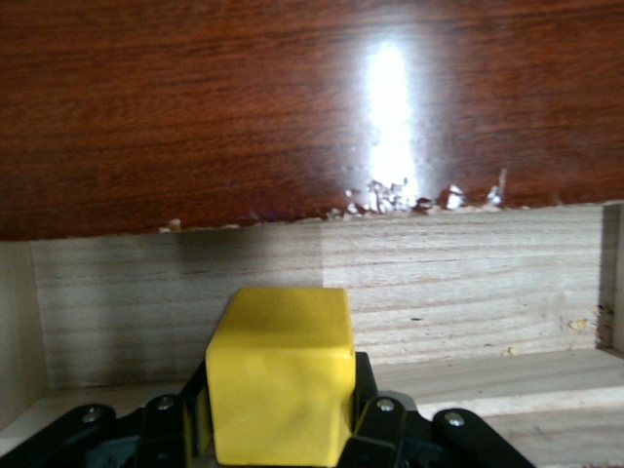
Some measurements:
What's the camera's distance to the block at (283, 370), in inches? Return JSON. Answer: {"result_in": 4.9}
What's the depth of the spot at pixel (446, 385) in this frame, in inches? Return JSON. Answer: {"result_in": 7.1}
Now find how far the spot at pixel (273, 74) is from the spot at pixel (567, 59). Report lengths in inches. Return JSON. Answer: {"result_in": 3.3}
